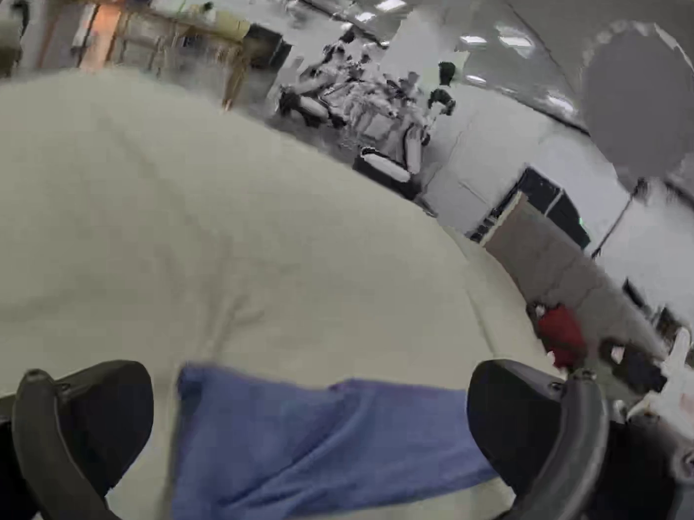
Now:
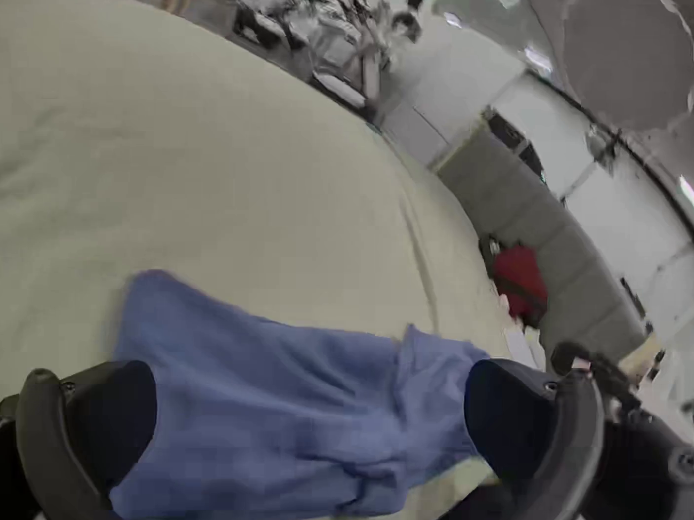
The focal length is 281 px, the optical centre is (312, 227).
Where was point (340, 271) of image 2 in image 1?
[442, 353]
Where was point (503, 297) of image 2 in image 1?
[550, 353]
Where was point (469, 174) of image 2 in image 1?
[512, 243]
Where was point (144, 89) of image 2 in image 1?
[286, 220]
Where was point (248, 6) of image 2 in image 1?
[293, 91]
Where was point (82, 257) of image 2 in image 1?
[319, 366]
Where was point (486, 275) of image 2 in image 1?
[534, 334]
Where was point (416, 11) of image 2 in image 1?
[449, 87]
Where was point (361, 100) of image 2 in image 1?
[407, 175]
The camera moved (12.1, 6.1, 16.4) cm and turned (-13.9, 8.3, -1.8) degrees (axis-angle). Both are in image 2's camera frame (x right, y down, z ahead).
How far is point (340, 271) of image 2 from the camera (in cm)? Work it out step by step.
Same point in image 1: (442, 353)
Lens distortion: too large to triangulate
Depth ≈ 33.1 cm
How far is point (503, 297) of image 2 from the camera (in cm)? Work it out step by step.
Same point in image 1: (550, 353)
Lens distortion: too large to triangulate
Depth ≈ 69.7 cm
